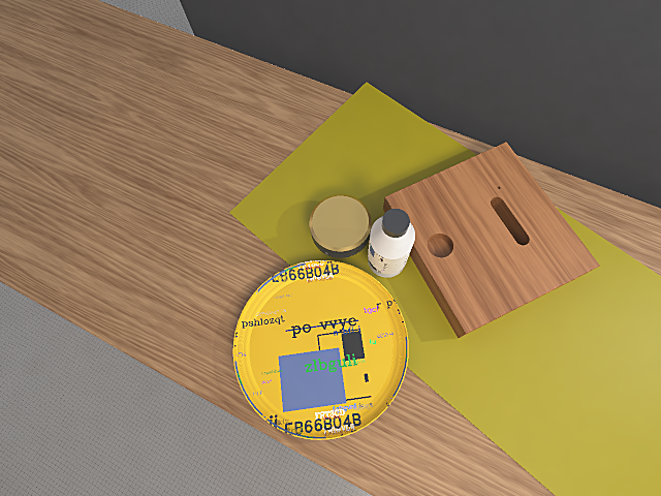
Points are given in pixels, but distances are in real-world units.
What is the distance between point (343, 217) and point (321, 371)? 20cm
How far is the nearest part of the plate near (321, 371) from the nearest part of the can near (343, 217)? 1cm
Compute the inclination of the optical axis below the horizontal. 69 deg
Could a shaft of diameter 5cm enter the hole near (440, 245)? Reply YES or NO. NO
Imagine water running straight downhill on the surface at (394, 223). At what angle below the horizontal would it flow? 0 deg
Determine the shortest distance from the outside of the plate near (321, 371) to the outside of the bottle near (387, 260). 1cm
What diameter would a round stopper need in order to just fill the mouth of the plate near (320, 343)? 22cm
